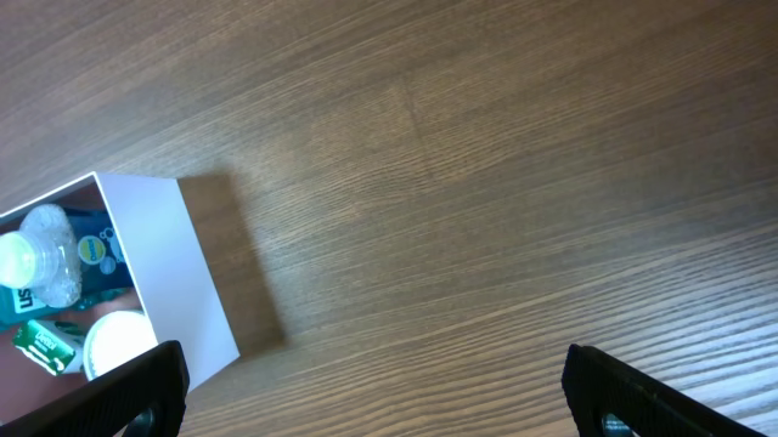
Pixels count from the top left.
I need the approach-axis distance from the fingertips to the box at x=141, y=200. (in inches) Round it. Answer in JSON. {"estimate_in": 9}
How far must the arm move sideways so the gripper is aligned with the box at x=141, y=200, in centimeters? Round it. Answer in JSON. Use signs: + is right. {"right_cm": -21}
